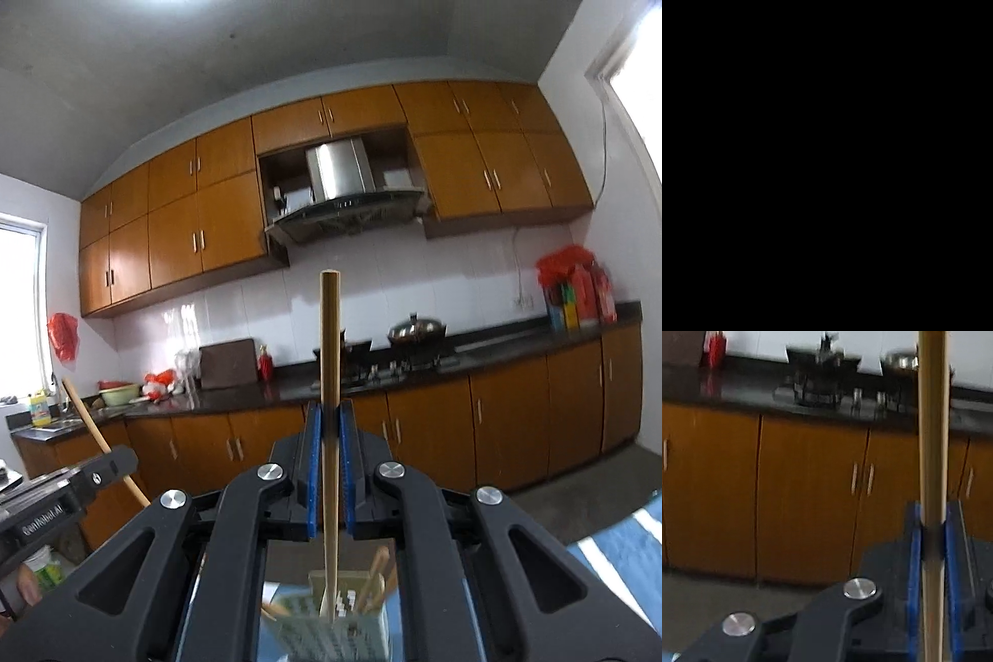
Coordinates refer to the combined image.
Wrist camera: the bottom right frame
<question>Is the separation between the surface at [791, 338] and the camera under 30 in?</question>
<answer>No</answer>
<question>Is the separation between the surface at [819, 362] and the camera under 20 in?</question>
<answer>No</answer>
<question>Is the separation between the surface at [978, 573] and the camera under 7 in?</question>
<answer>Yes</answer>
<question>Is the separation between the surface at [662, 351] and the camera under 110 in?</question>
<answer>Yes</answer>
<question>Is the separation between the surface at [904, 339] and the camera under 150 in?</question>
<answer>Yes</answer>
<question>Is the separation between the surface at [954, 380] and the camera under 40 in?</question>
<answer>No</answer>
